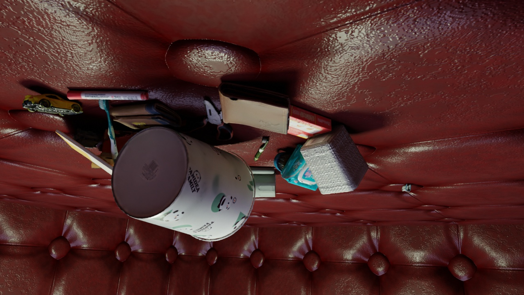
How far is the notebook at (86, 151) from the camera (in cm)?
85.2
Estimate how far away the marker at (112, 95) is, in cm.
66.7
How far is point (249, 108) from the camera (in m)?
0.624
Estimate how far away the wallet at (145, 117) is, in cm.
74.5
